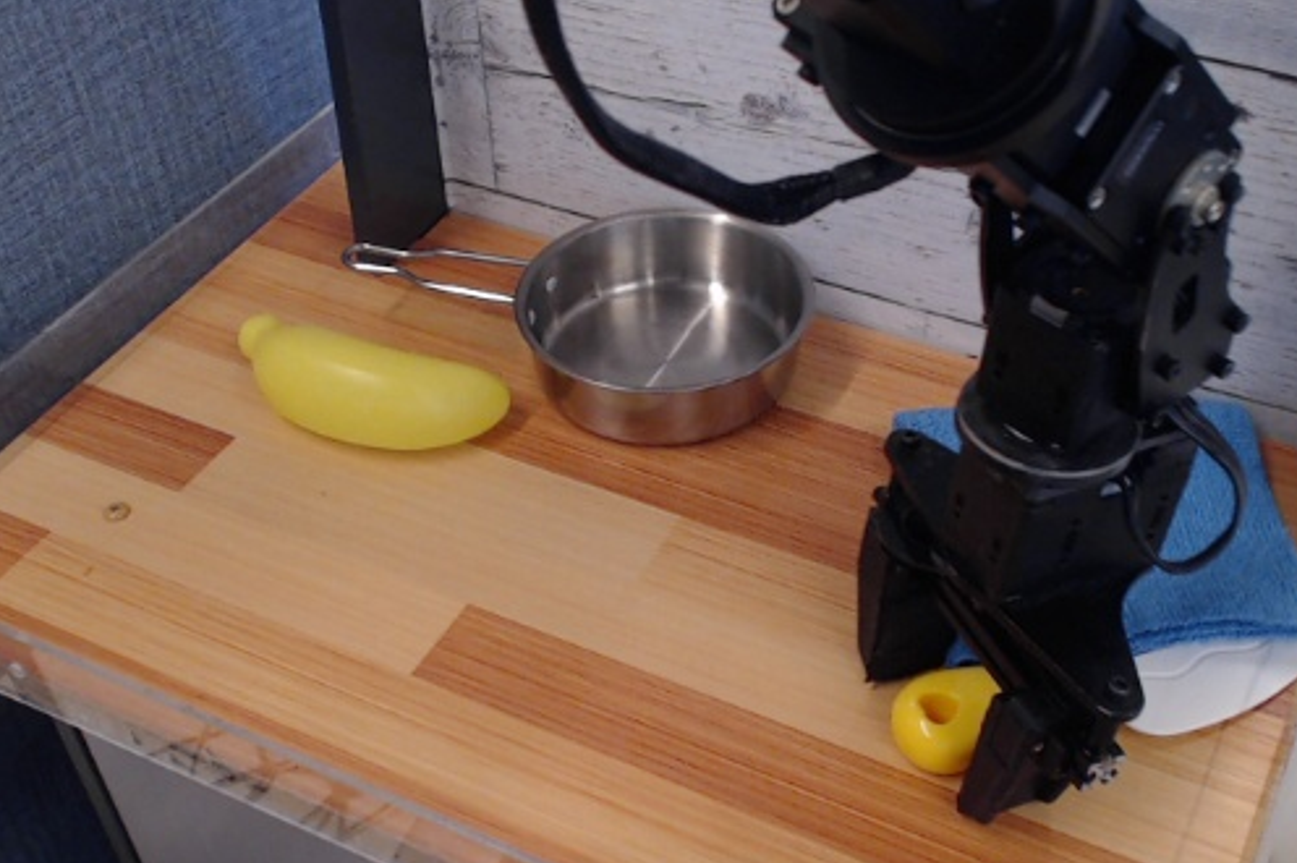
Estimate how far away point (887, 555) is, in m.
0.409
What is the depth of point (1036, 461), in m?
0.340
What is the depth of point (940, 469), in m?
0.407
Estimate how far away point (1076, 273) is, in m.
0.333
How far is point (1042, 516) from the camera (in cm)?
35.3
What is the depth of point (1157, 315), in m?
0.308
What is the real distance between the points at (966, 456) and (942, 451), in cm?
4.5
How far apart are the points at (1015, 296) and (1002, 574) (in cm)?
6.8
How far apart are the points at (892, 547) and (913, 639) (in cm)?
3.6
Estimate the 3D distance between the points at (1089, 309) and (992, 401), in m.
0.033
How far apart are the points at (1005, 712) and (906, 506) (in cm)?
6.7
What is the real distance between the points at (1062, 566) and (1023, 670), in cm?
2.9
